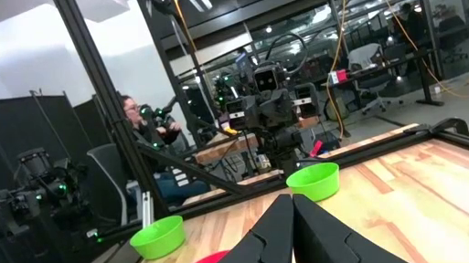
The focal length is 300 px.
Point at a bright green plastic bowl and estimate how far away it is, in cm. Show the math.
Position in the image: (158, 238)
Edges: (138, 251), (182, 226)
Span in the image = sqrt((182 - 138)**2 + (251 - 226)**2) = 51 px
Actual span ~ 9.9 cm
Distance from the camera = focal length * actual span / span in the image = 300 * 9.9 / 51 = 58.2 cm
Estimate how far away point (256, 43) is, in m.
3.531
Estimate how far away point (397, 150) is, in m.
0.734
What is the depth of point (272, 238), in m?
0.071
